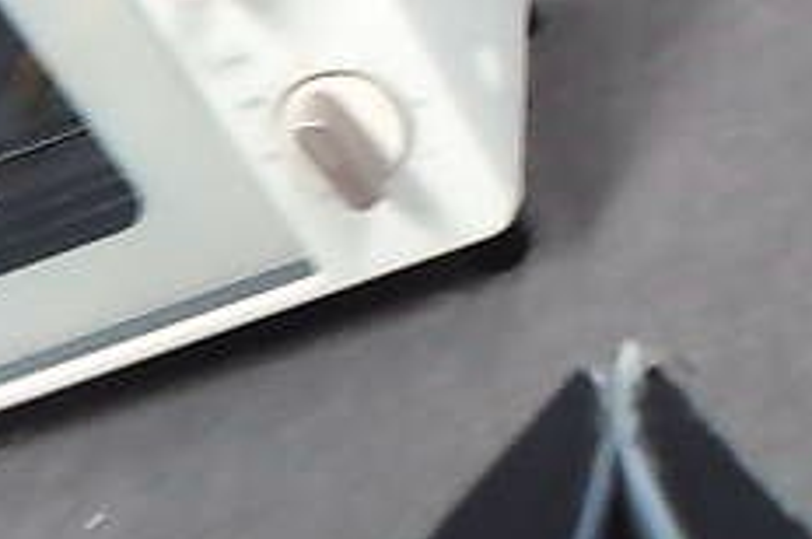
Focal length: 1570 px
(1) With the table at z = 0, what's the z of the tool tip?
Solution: 0.192 m
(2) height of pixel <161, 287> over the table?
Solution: 0.046 m
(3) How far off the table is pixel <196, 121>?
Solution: 0.095 m
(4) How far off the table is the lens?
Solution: 0.280 m
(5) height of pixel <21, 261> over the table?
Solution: 0.069 m
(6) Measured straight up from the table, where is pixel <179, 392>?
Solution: 0.000 m
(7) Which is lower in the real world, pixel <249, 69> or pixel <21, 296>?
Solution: pixel <21, 296>
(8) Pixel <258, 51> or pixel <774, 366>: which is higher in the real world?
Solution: pixel <258, 51>
